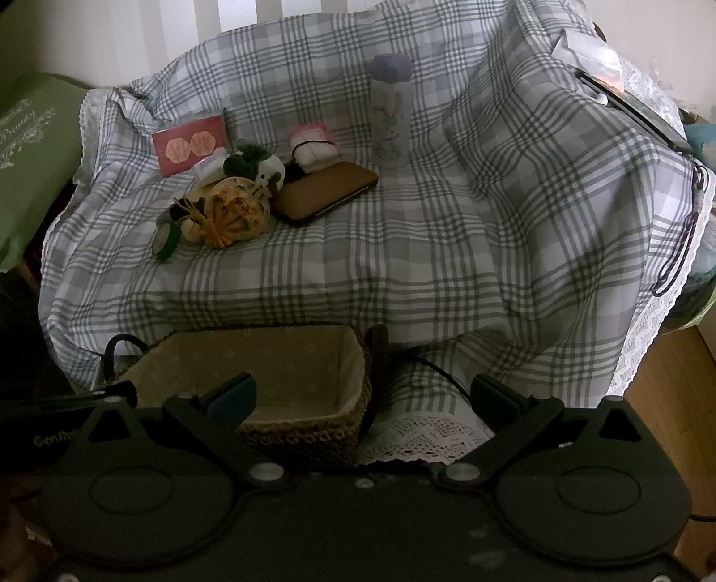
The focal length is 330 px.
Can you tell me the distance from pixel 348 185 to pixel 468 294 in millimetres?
223

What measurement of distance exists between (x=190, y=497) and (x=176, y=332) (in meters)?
0.368

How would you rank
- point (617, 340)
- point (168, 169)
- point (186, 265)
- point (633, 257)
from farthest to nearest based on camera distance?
1. point (168, 169)
2. point (186, 265)
3. point (617, 340)
4. point (633, 257)

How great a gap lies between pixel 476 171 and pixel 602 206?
0.702 ft

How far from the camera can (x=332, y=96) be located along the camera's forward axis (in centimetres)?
52.9

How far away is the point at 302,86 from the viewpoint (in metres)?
0.515

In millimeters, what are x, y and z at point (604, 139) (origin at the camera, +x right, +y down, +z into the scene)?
(230, -152, 240)

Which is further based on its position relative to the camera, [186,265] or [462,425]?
[186,265]

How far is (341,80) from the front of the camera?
50.9 cm

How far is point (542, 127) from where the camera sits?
0.316 metres

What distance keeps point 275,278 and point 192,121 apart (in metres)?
0.383

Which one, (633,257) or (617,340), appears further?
(617,340)

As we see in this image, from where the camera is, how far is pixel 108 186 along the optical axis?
0.460 meters

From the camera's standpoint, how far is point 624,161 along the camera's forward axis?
0.227 m

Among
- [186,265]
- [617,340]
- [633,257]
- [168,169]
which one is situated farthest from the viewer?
[168,169]

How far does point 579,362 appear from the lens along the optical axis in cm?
28.0

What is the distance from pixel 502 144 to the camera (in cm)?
37.4

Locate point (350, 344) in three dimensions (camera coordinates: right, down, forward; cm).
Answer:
(-1.8, 5.0, 34.5)

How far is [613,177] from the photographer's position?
24.1cm

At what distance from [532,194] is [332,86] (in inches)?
15.91

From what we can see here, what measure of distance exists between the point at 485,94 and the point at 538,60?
125mm

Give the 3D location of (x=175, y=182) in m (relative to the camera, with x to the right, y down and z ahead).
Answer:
(-0.342, -0.201, 0.503)
